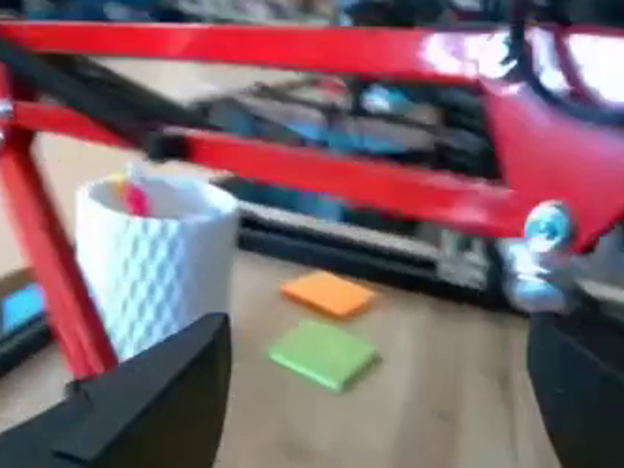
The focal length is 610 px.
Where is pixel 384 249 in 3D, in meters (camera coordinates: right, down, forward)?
(0.089, 0.018, 0.749)

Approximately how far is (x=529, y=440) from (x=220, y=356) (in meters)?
0.409

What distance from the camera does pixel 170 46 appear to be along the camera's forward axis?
177 millimetres

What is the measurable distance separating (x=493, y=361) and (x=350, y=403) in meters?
0.164

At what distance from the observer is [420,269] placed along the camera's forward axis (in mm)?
691

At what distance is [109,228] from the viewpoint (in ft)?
1.404

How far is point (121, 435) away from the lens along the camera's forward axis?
64 mm

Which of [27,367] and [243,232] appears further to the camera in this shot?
[243,232]

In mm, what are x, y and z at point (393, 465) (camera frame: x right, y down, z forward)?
(54, 152, 398)

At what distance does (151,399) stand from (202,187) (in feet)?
1.502

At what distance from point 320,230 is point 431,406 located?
0.357 meters

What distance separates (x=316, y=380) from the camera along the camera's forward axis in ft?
1.579

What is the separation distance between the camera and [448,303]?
0.660 metres

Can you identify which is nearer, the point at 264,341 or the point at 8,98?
the point at 8,98

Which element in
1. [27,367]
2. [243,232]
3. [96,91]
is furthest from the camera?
[243,232]

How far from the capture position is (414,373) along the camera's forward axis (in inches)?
20.23

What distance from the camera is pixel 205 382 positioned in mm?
89

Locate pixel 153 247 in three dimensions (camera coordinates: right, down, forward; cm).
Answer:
(-11.0, 0.9, 42.6)

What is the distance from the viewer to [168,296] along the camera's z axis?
1.456 feet

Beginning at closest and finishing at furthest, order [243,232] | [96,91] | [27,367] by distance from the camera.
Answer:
[96,91]
[27,367]
[243,232]

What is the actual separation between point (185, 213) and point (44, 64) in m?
0.303

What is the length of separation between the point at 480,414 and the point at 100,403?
17.46 inches

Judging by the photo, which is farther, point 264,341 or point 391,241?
point 391,241
